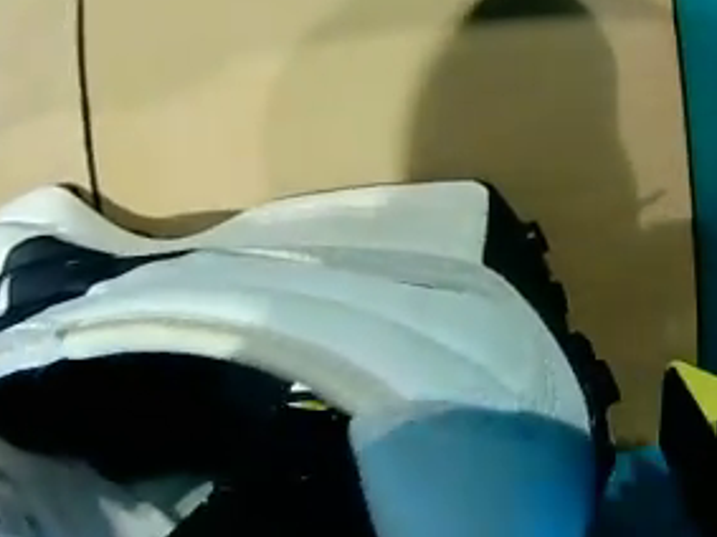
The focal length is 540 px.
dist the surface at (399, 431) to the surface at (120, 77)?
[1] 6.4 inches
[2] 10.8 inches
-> 1
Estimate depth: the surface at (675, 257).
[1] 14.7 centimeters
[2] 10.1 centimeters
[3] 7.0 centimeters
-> 1
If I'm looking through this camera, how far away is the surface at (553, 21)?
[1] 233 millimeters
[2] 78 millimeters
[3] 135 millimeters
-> 3
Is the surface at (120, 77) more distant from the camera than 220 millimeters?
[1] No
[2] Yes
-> 1
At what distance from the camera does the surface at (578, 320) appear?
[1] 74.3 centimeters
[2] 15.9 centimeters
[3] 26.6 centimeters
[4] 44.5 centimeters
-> 2
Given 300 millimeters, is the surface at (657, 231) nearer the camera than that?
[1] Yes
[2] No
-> 1
